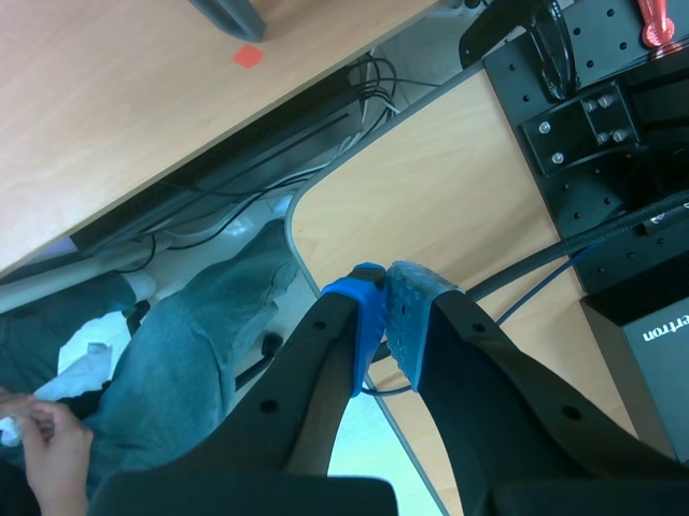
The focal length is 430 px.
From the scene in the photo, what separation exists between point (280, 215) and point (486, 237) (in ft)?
2.696

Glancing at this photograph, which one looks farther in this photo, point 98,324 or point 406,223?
point 98,324

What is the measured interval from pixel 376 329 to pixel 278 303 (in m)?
1.101

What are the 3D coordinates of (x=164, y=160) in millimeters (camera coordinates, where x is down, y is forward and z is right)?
(-110, 435, -190)

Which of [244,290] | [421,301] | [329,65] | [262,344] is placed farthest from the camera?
[262,344]

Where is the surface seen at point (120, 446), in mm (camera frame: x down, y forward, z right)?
(291, 674, -367)

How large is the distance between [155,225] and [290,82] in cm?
42.1

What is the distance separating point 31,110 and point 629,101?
574 millimetres

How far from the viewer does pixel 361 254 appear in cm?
43.1

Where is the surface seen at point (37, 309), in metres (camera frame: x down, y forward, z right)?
(0.089, 0.872, -0.648)

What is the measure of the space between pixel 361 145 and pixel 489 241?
6.22 inches

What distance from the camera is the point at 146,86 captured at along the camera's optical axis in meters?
0.418

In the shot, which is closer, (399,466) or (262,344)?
(262,344)

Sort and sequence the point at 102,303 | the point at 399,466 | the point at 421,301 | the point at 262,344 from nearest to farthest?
the point at 421,301
the point at 102,303
the point at 262,344
the point at 399,466

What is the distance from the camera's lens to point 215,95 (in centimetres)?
41.7

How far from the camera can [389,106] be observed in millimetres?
909

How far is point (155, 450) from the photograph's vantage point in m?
0.673

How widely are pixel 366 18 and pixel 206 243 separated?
933mm

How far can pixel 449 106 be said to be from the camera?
39.3 centimetres

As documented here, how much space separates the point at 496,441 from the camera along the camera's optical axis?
3.04 inches

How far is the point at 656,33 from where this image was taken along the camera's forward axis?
1.191 feet

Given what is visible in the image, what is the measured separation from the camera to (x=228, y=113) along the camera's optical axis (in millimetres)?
420

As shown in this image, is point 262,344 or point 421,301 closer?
point 421,301
